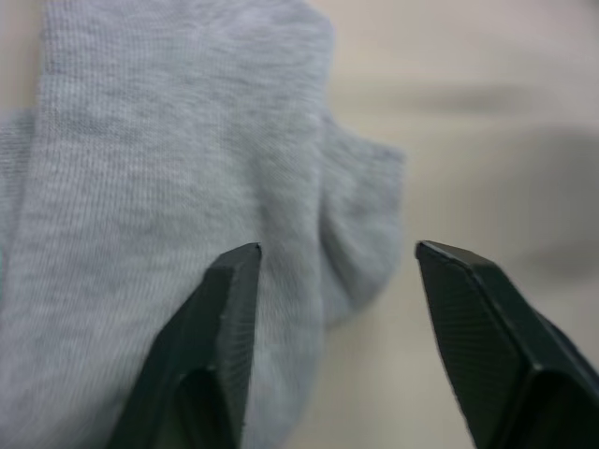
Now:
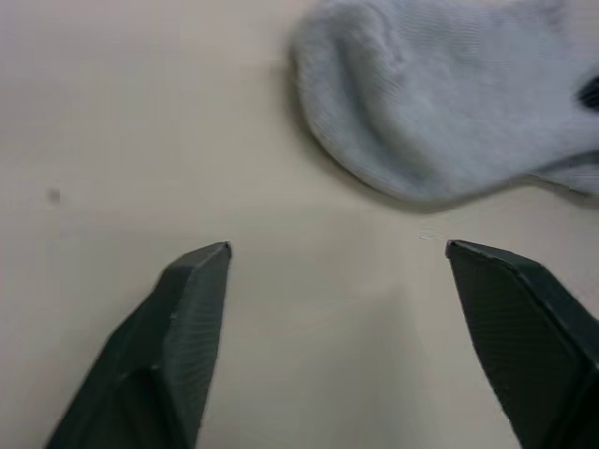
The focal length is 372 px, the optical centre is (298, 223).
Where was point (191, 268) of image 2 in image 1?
on the gripper
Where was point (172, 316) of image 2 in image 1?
on the gripper
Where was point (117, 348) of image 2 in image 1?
on the gripper
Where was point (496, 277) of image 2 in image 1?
on the gripper
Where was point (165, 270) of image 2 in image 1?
on the gripper
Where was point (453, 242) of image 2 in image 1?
on the gripper
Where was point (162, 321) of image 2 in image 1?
on the gripper
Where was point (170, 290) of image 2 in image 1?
on the gripper
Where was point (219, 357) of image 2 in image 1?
moved
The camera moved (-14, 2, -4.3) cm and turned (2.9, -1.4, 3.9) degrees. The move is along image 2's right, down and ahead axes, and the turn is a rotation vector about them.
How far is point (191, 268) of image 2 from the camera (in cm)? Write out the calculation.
Match in image 1: it moves with the camera, so can't triangulate
Depth ~ 7.3 cm
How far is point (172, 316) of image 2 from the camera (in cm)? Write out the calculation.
Match in image 1: it moves with the camera, so can't triangulate
Depth ~ 6.3 cm
